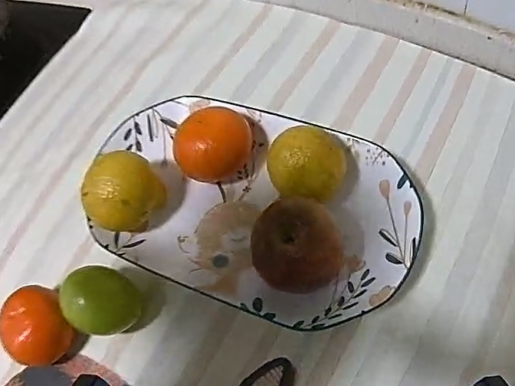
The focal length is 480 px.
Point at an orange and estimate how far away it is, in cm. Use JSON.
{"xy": [34, 325], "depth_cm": 31.3}
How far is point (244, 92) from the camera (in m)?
0.429
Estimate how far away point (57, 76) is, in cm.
48.1
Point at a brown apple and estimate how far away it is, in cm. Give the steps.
Location: (296, 243)
Opposite edges: (297, 197), (297, 293)
Apparent span = 293 - 197 = 96 px
Real span ~ 6.2 cm
Distance from the camera = focal length * real span / apparent span = 480 * 6.2 / 96 = 31.0 cm
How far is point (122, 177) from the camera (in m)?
0.331
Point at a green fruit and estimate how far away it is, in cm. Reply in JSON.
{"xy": [100, 301], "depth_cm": 31.4}
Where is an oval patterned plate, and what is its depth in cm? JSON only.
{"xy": [395, 220], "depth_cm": 34.3}
